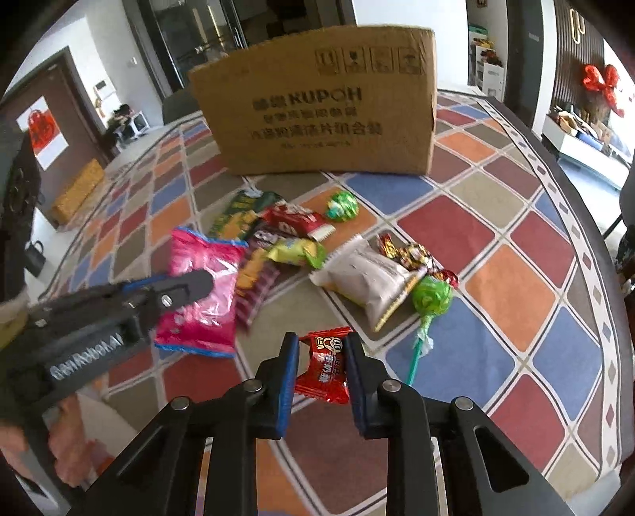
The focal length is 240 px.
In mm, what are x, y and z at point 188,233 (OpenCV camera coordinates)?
(-86, -26, 142)

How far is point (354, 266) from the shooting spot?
0.477ft

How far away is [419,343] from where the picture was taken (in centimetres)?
12.9

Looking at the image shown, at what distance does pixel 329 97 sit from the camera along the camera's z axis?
0.17 meters

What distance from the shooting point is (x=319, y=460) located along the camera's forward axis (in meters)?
0.11

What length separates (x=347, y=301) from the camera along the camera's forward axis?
0.535 ft

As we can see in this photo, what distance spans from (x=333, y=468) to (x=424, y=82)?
264mm

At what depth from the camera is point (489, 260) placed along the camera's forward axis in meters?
0.16

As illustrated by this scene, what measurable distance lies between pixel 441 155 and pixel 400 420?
28.1cm

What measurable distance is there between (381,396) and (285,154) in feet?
0.78

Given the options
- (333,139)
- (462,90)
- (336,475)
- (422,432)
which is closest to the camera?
(422,432)

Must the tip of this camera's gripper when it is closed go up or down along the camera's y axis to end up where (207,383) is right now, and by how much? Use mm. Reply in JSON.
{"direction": "down", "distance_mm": 40}

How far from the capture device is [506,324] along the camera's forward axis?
129 mm

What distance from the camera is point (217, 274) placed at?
14.9 cm

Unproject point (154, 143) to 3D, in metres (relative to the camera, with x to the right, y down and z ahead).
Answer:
(-0.534, -0.416, 0.571)

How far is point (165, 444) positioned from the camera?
0.04 m

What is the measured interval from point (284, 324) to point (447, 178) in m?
0.21

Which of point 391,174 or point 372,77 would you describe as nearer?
point 372,77

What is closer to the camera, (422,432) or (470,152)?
(422,432)

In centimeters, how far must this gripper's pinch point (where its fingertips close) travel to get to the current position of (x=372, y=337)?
3.5

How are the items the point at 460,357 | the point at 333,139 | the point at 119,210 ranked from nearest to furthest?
the point at 460,357 < the point at 333,139 < the point at 119,210

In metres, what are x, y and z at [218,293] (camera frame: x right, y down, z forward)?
(-0.066, 0.013, 0.147)

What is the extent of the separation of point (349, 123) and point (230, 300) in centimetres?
17.5

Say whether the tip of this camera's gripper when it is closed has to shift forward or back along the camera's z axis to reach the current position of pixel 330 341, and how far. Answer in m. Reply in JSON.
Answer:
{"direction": "back", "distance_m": 0.019}

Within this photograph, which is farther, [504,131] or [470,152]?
[504,131]

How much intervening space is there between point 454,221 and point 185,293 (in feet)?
0.67

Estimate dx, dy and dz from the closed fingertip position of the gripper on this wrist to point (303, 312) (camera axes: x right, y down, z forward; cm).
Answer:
(-1.3, -1.0, 3.5)
